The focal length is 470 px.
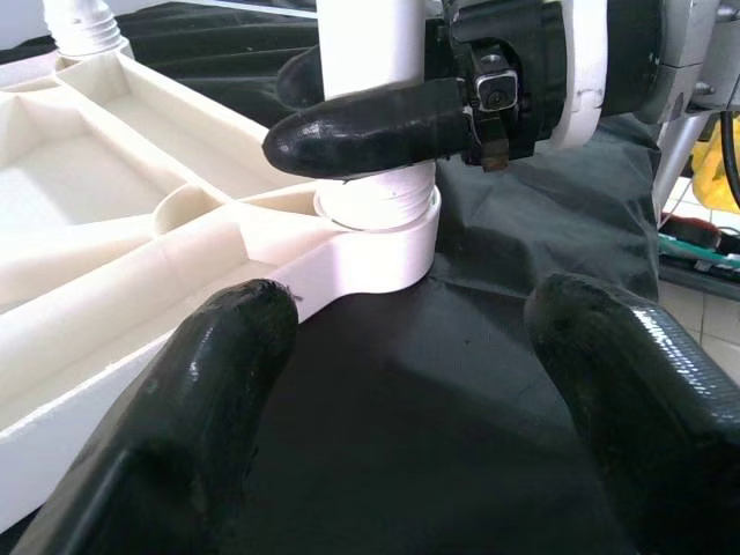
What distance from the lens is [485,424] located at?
6.48 inches

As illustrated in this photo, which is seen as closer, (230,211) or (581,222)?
(230,211)

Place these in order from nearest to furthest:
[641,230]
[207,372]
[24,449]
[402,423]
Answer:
[207,372] → [24,449] → [402,423] → [641,230]

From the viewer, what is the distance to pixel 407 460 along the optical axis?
0.158 meters

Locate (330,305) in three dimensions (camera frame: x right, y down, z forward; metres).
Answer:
(-0.021, 0.012, 0.206)

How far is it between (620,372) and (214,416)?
5.8 cm

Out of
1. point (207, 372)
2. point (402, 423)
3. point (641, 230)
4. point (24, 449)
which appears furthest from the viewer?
point (641, 230)

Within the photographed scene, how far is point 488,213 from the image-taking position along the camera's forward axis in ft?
0.826

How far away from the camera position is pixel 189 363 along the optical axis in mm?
65

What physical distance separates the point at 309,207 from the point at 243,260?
37 mm

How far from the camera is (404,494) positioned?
0.491ft

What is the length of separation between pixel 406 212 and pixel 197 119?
0.170 meters

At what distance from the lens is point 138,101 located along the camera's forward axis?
0.331 meters

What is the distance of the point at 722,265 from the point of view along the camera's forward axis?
0.917 meters

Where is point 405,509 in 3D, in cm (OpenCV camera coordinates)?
(0.9, 7.3, 14.6)

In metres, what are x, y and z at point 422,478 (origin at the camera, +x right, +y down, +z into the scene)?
(0.015, 0.066, 0.153)

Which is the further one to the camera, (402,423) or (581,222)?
(581,222)

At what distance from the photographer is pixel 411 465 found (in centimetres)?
15.6

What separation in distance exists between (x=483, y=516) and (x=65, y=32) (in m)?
0.399

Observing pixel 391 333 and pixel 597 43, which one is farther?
pixel 391 333

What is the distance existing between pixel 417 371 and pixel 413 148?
8.6cm

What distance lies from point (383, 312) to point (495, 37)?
0.374ft

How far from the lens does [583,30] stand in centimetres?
13.1
